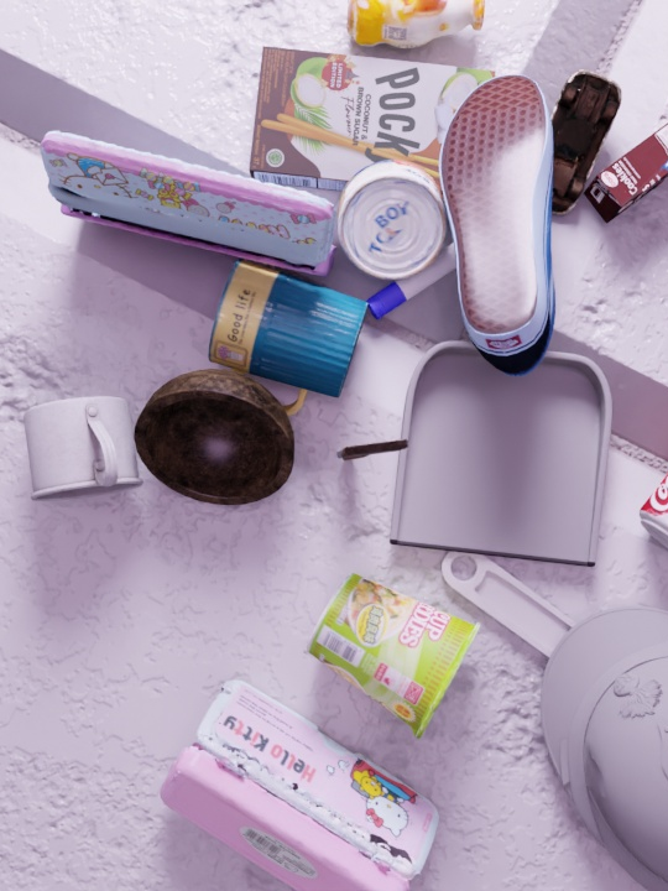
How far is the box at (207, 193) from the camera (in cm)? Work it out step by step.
Edge pixels: (42, 165), (334, 240)
Physical size across the view ≈ 22.5 cm
Apparent size = √((334 - 42)² + (240 - 165)²) = 301 px
Focal length ≈ 1140 px
Depth = focal length · physical size / apparent size = 1140 · 22.5 / 301 = 85.2 cm
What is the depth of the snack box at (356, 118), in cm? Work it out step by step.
Edge pixels: (263, 49), (494, 75)
Physical size across the view ≈ 18.7 cm
Apparent size = √((494 - 263)² + (75 - 49)²) = 232 px
Depth = focal length · physical size / apparent size = 1140 · 18.7 / 232 = 91.9 cm
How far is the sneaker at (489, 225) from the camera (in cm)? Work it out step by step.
Edge pixels: (499, 76), (502, 371)
Physical size across the view ≈ 22.5 cm
Apparent size = √((502 - 499)² + (371 - 76)²) = 295 px
Depth = focal length · physical size / apparent size = 1140 · 22.5 / 295 = 86.9 cm
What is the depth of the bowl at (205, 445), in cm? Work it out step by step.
Edge pixels: (134, 436), (294, 436)
Physical size across the view ≈ 12.3 cm
Apparent size = 294 - 134 = 160 px
Depth = focal length · physical size / apparent size = 1140 · 12.3 / 160 = 87.6 cm
